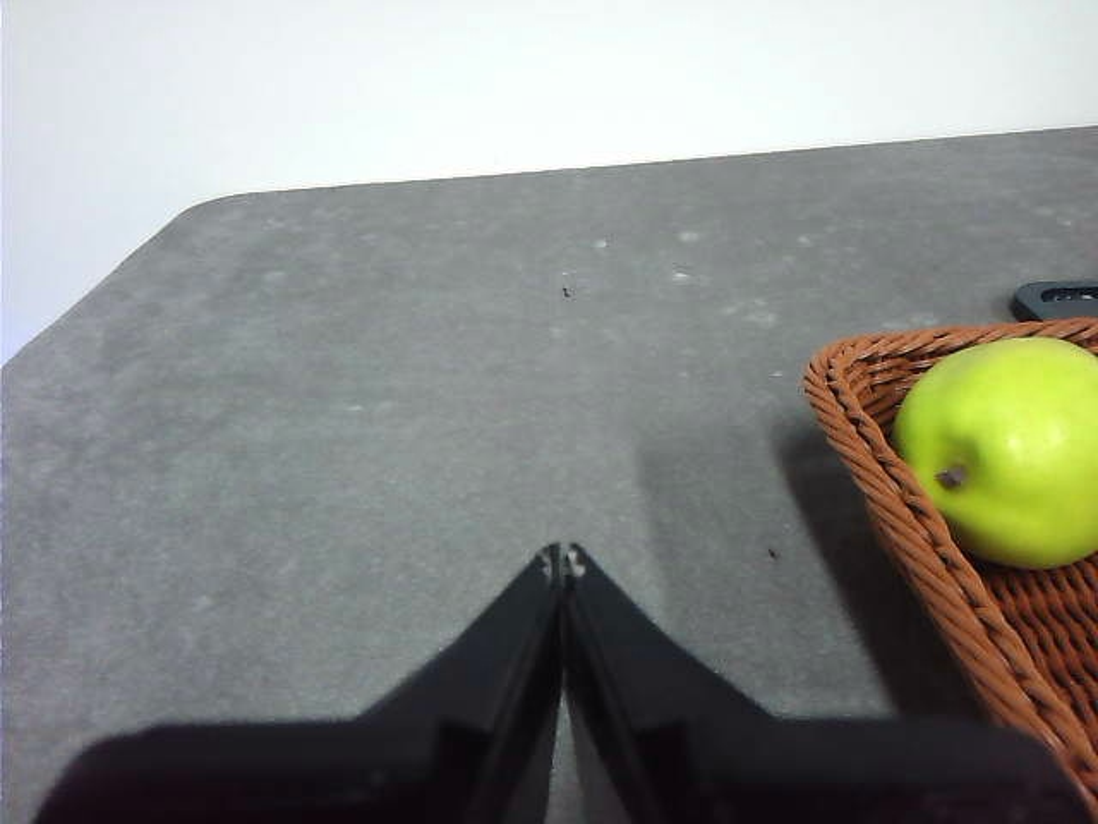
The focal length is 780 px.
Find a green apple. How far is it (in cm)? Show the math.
Position in the image: (997, 428)
Opposite edges: (995, 342), (995, 560)
Apparent size = 560 - 342 = 218 px
Physical size ~ 6.9 cm
Depth = focal length * physical size / apparent size = 780 * 6.9 / 218 = 24.7 cm
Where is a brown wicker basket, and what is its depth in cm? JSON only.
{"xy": [982, 613], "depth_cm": 19.5}
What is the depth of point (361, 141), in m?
0.712
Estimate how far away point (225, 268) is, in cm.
58.5
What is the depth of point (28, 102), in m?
0.682
